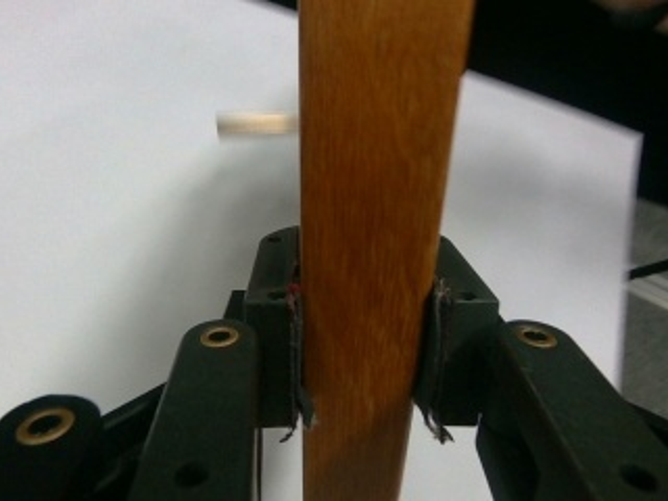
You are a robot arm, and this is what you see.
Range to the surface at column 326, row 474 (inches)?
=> 3.7
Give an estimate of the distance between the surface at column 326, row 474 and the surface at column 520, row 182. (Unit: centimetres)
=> 26.2
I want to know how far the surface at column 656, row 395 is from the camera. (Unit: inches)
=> 39.3
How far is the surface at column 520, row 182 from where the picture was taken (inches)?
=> 12.0
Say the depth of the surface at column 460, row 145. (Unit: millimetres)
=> 323
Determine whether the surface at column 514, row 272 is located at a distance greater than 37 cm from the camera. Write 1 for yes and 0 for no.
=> 0
